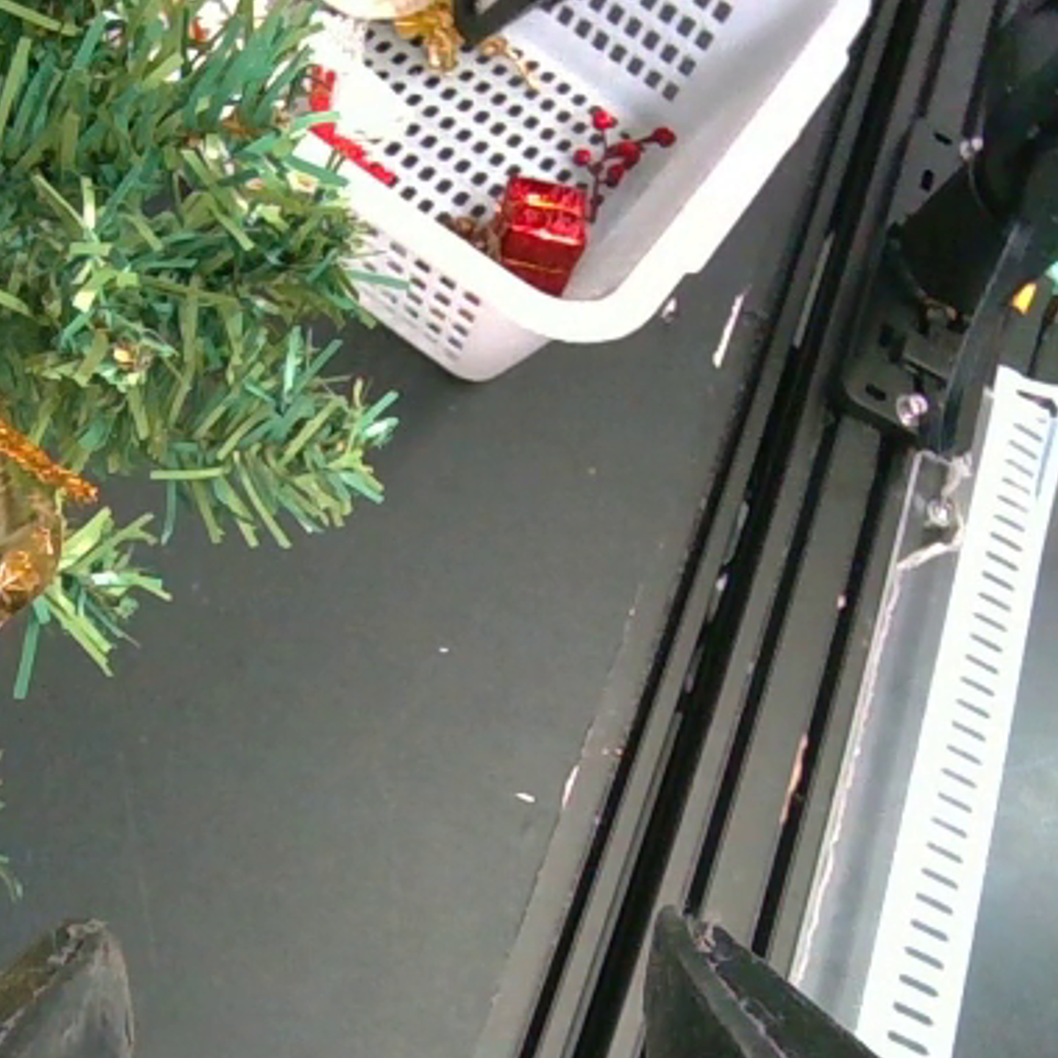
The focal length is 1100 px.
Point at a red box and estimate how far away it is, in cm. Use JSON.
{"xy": [541, 221], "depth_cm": 44.4}
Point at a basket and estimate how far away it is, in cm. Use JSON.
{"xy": [714, 37], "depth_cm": 49.9}
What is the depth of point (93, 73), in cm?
17.1
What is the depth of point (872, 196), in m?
0.552
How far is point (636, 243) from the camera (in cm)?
40.3
